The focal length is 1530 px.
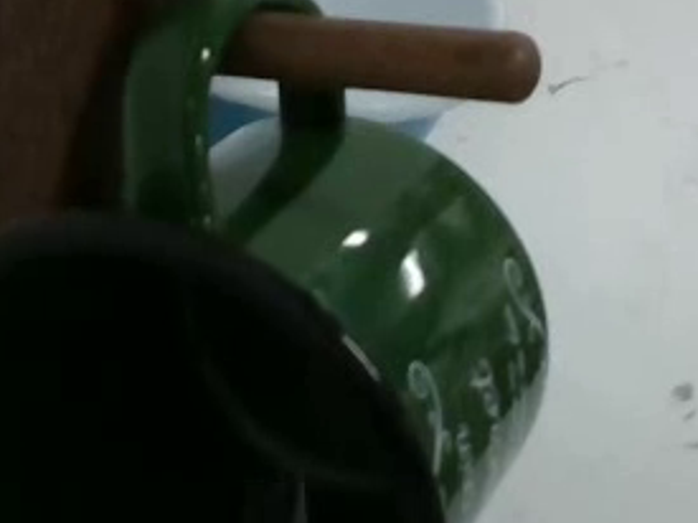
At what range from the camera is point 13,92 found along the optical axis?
0.853 feet

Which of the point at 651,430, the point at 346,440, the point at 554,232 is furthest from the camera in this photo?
the point at 554,232

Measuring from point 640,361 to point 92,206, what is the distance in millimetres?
224

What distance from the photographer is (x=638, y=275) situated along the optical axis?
48.3 centimetres

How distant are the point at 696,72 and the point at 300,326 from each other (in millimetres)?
428

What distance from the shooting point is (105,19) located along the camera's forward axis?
0.248 m

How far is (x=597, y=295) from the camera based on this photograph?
468mm

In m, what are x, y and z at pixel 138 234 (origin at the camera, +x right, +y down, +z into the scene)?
(-0.028, -0.004, 0.207)

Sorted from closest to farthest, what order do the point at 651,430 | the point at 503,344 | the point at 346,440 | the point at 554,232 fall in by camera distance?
the point at 346,440
the point at 503,344
the point at 651,430
the point at 554,232

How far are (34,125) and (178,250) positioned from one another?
2.72 inches

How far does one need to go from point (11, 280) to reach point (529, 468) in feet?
0.679

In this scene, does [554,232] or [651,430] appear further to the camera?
[554,232]

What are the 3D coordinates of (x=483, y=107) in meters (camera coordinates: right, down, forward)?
(0.046, -0.052, 0.523)

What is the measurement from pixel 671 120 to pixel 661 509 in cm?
19.6

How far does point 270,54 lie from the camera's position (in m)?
0.230

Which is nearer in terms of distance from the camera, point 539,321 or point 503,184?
point 539,321

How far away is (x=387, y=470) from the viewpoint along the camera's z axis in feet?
0.682

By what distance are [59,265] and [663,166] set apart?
1.146 ft

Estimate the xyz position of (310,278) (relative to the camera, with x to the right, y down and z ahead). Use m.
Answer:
(-0.005, 0.002, 0.215)

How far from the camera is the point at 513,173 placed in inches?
19.70

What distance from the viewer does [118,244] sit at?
0.684ft

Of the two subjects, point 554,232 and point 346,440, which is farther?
point 554,232

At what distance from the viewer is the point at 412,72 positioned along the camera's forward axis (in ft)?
0.715
